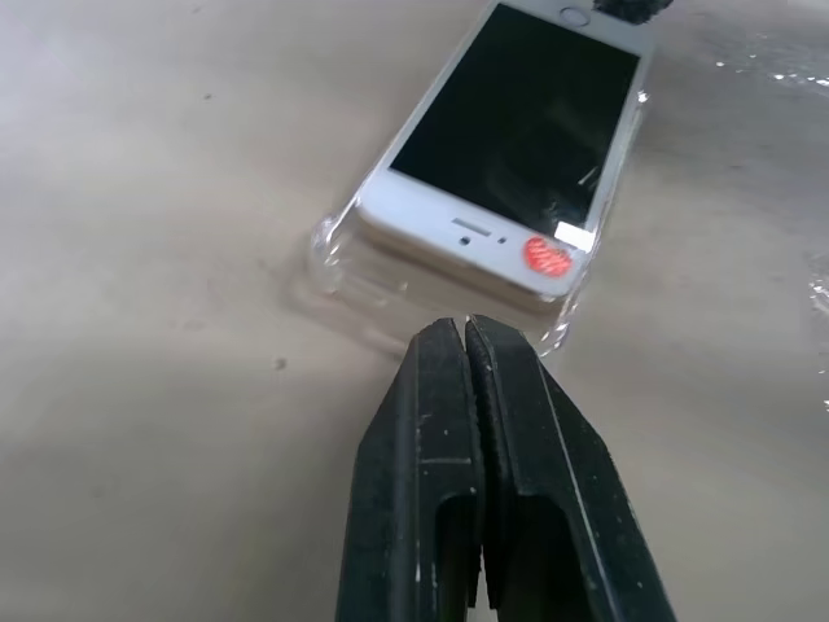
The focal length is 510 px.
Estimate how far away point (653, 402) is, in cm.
10.3
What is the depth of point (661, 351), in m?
0.111
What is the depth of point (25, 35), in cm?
14.2
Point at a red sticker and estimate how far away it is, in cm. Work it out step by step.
Position in the image: (549, 254)
Edge pixels: (523, 245), (566, 271)
Span in the image = sqrt((566 - 523)**2 + (271 - 245)**2) = 50 px
Physical span ~ 1.1 cm
Depth = focal length * physical span / span in the image = 510 * 1.1 / 50 = 11.2 cm
